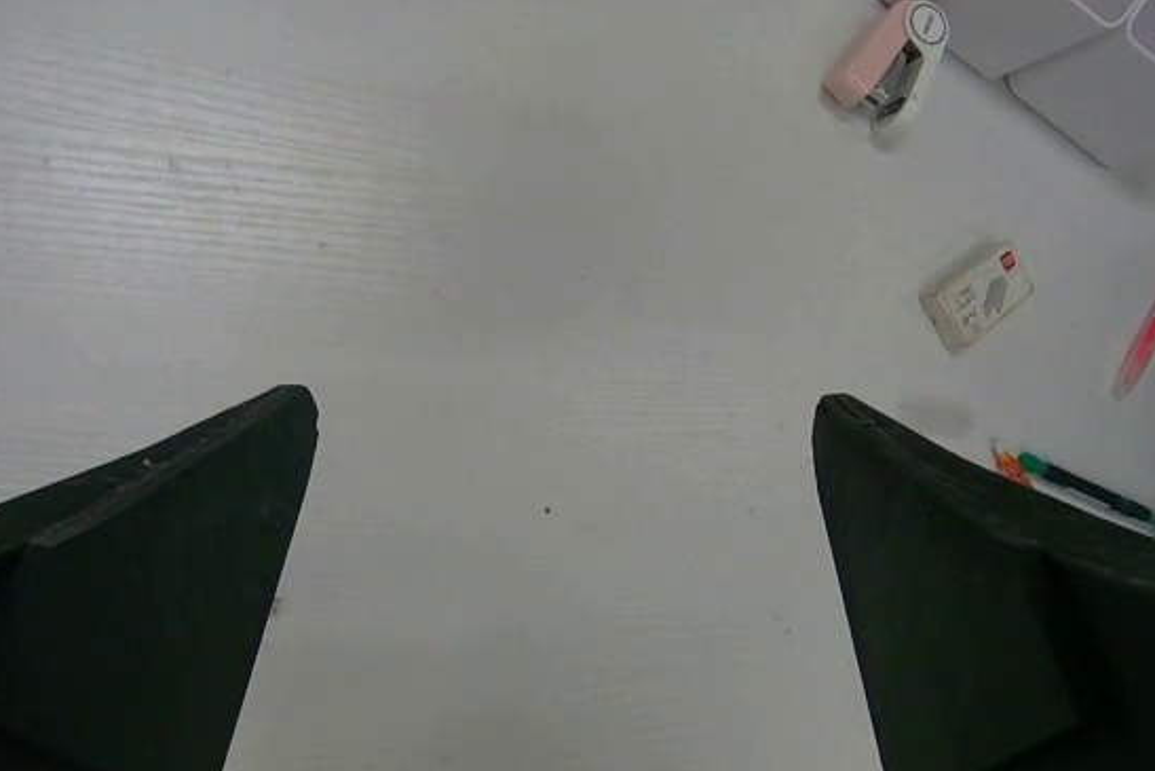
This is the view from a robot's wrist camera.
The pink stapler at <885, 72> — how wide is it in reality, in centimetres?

The pink stapler at <885, 72> is approximately 4.1cm in width.

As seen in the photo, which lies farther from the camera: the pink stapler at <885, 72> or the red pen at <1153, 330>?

Of the pink stapler at <885, 72> and the red pen at <1153, 330>, the more remote from the camera is the red pen.

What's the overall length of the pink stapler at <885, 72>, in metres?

Based on the photo, the length of the pink stapler at <885, 72> is estimated at 0.059m.

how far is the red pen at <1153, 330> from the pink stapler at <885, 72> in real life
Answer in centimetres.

As the crow flies, the pink stapler at <885, 72> to the red pen at <1153, 330> is 22.3cm.

